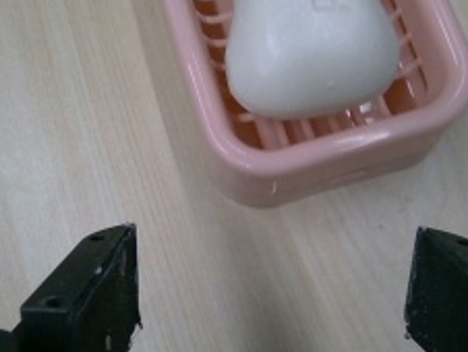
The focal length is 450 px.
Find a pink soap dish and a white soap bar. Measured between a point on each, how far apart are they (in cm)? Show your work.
Pink soap dish: at (282, 160), depth ≈ 13.1 cm
White soap bar: at (313, 40), depth ≈ 12.1 cm
Gap across the image ≈ 3.2 cm
Depth gap = 13.1 − 12.1 = 1.0 cm
Total distance = √(gap across the image² + depth gap²) = √(3.2² + 1.0²) = 3.4 cm
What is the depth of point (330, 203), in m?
0.160
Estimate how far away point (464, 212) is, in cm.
15.8
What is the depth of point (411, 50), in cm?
15.1
